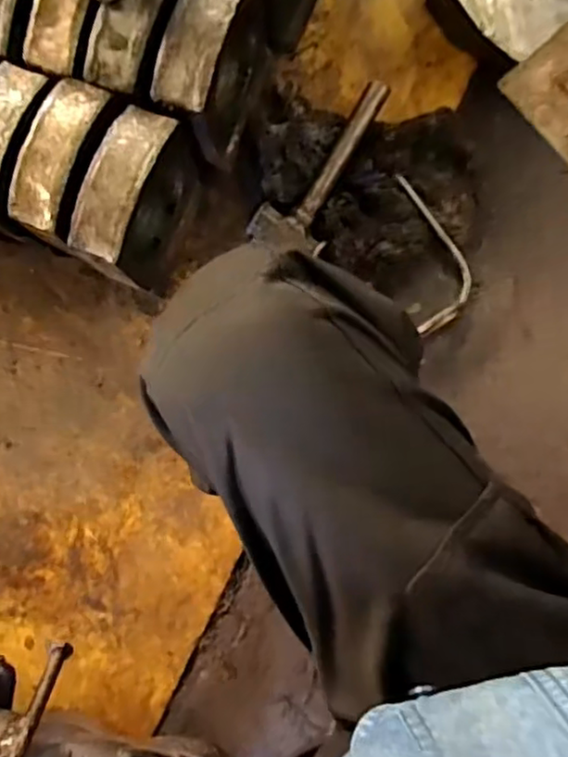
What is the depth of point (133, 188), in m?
0.705
